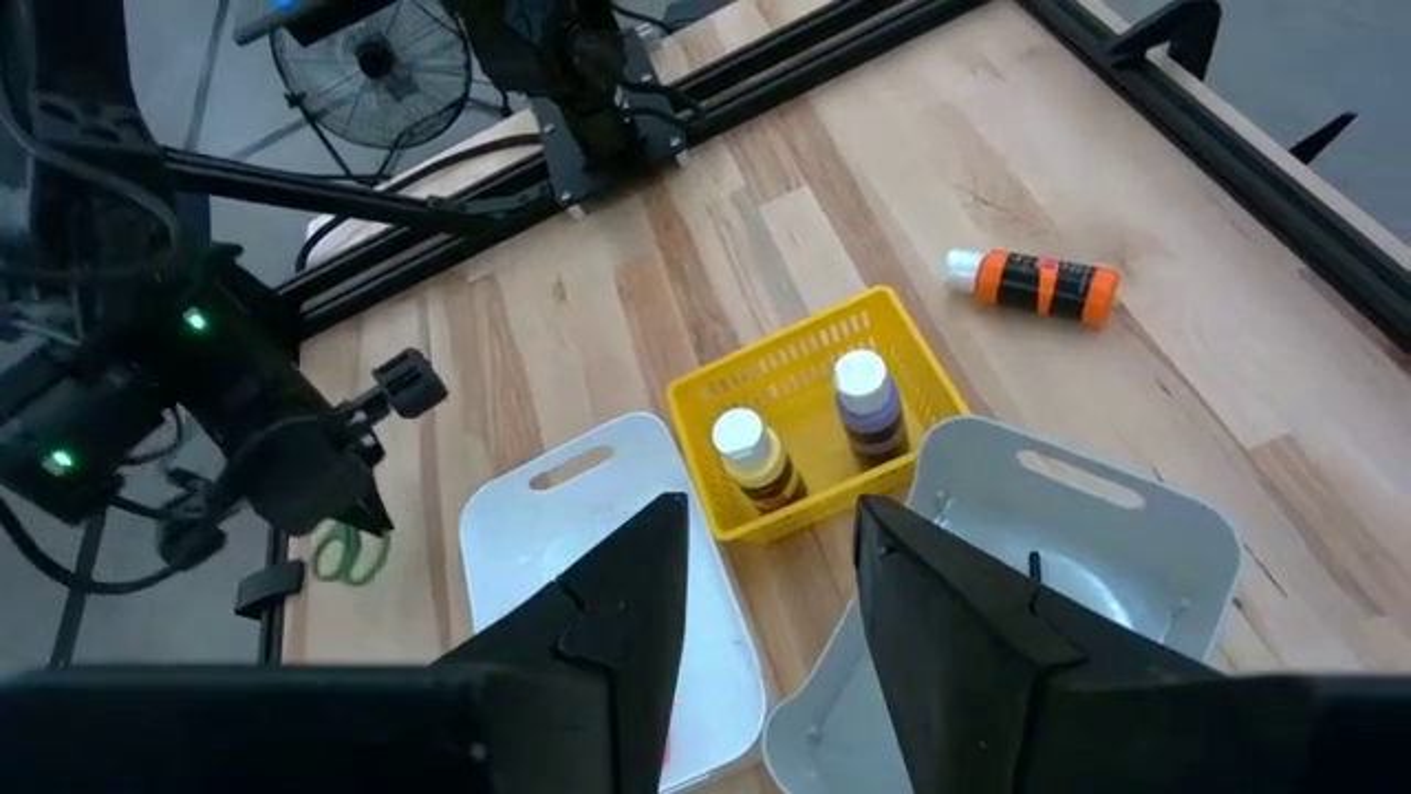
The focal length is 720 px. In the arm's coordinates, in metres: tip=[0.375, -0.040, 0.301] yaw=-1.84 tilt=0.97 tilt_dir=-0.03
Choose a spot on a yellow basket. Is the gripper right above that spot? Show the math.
Yellow basket: pixel (772, 376)
Where the gripper would land: (926, 758)
Offset right in the picture ≈ -0.060 m
Offset up in the picture ≈ 0.223 m
Picture right, in the arm's axes = (cos(yaw), sin(yaw)) = (cos(-1.84), sin(-1.84)) = (-0.266, -0.964)
Picture up, in the arm's axes = (-sin(yaw), cos(yaw)) = (0.964, -0.266)
Move = offset right × picture right + offset up × picture up = -0.060 × (-0.266, -0.964) + 0.223 × (0.964, -0.266) = (0.231, -0.001) m
Goal = tip + move = (0.375, -0.040) + (0.231, -0.001) = (0.606, -0.041) m
Distance to move = √(0.231² + (-0.001)²) = 0.231 m
Lined up (within 0.02 m)? 0.231 ≥ 0.02, so no
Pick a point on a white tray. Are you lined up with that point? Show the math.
White tray: pixel (532, 528)
Where the gripper would land: (926, 758)
Offset right in the picture ≈ -0.226 m
Offset up in the picture ≈ 0.140 m
Picture right, in the arm's axes = (cos(yaw), sin(yaw)) = (cos(-1.84), sin(-1.84)) = (-0.266, -0.964)
Picture up, in the arm's axes = (-sin(yaw), cos(yaw)) = (0.964, -0.266)
Move = offset right × picture right + offset up × picture up = -0.226 × (-0.266, -0.964) + 0.140 × (0.964, -0.266) = (0.195, 0.181) m
Goal = tip + move = (0.375, -0.040) + (0.195, 0.181) = (0.570, 0.141) m
Distance to move = √(0.195² + 0.181²) = 0.266 m
Lined up (within 0.02 m)? 0.266 ≥ 0.02, so no
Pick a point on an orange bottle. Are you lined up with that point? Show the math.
Orange bottle: pixel (1054, 287)
Where the gripper would land: (926, 758)
Offset right in the picture ≈ 0.116 m
Offset up in the picture ≈ 0.249 m
Picture right, in the arm's axes = (cos(yaw), sin(yaw)) = (cos(-1.84), sin(-1.84)) = (-0.266, -0.964)
Picture up, in the arm's axes = (-sin(yaw), cos(yaw)) = (0.964, -0.266)
Move = offset right × picture right + offset up × picture up = 0.116 × (-0.266, -0.964) + 0.249 × (0.964, -0.266) = (0.209, -0.178) m
Goal = tip + move = (0.375, -0.040) + (0.209, -0.178) = (0.584, -0.218) m
Distance to move = √(0.209² + (-0.178)²) = 0.275 m
Lined up (within 0.02 m)? 0.275 ≥ 0.02, so no
